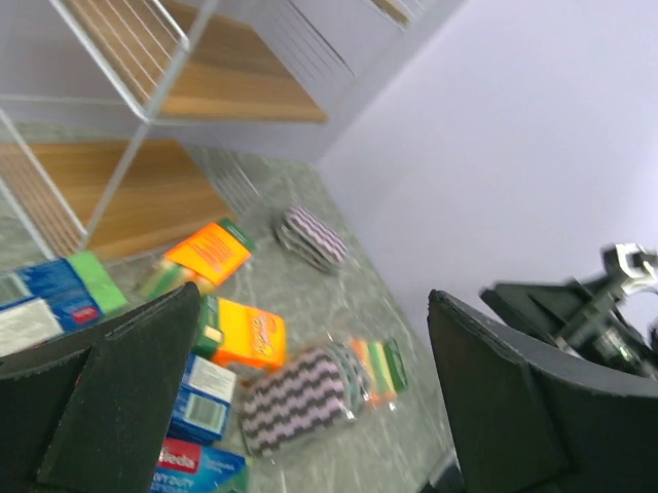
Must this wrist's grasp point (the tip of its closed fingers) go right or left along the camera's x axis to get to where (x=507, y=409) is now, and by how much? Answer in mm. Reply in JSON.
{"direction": "right", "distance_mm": 44}

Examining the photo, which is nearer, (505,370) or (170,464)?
(505,370)

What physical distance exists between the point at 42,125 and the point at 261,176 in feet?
1.306

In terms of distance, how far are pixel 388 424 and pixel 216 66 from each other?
585 mm

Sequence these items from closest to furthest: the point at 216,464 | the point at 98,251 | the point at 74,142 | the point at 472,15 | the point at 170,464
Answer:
1. the point at 170,464
2. the point at 216,464
3. the point at 98,251
4. the point at 74,142
5. the point at 472,15

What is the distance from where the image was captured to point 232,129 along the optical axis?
31.27 inches

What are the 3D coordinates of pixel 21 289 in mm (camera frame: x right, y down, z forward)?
(-272, 36, 353)

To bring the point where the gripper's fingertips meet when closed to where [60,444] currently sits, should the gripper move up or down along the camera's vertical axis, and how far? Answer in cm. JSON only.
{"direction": "down", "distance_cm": 1.9}

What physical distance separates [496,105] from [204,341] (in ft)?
2.332

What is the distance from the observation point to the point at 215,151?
2.607 feet

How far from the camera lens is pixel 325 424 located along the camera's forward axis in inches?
16.35

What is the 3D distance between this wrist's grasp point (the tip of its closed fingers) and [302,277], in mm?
598

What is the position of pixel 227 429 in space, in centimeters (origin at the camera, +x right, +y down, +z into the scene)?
(-11.8, 21.5, 47.5)

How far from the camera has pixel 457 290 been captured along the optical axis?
0.867m

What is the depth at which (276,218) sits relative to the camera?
79.7cm

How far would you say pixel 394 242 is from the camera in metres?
0.946

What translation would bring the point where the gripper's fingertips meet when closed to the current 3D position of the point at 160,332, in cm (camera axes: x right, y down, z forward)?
(-4.3, 0.7, -3.2)

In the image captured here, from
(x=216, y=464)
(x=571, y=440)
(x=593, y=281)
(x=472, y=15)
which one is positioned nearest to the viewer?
(x=571, y=440)

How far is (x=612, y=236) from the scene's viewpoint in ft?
2.304

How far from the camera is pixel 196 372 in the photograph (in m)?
0.424

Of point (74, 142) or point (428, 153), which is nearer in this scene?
point (74, 142)

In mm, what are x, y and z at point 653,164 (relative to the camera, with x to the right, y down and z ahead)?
(544, -141, 664)

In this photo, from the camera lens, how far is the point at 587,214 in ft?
2.367

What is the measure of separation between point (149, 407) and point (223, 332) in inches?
14.59

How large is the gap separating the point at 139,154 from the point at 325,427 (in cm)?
49.3

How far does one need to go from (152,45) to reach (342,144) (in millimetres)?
668

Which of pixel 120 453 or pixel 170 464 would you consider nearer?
pixel 120 453
